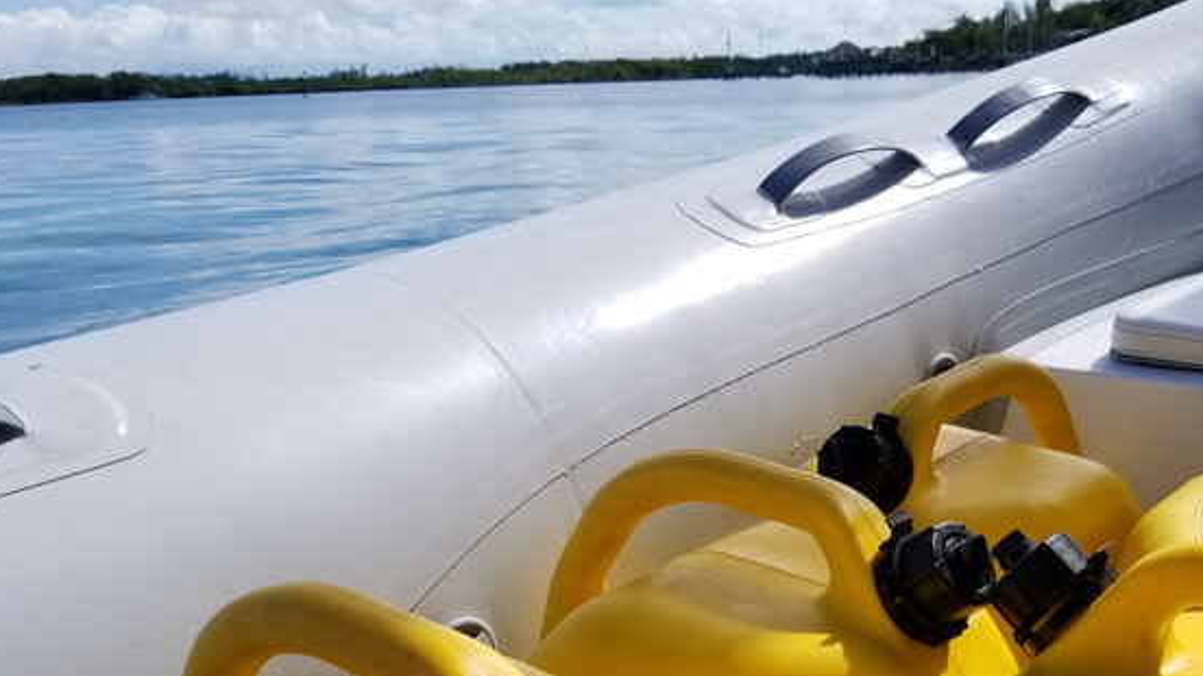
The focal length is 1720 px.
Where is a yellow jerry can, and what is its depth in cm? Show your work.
Location: (779, 618)
Edge pixels: (556, 570), (1014, 666)
Size in the image = √((1014 − 556)² + (666 − 570)²) = 468 px
True size ≈ 28.2 cm
Depth = focal length × true size / size in the image = 1720 × 28.2 / 468 = 103.6 cm
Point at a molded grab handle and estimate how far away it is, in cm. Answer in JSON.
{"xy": [360, 653], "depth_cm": 85.3}
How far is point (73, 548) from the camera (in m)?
1.039
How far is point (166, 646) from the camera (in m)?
1.058
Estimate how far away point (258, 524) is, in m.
1.119
